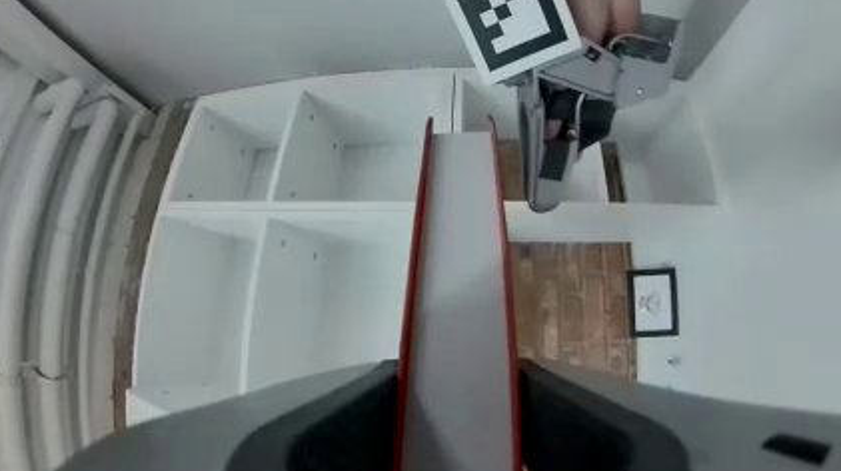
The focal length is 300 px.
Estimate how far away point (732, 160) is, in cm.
43.6
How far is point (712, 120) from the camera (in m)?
0.478
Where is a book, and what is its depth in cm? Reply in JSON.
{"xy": [460, 360], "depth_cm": 9.2}
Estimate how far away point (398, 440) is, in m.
0.078
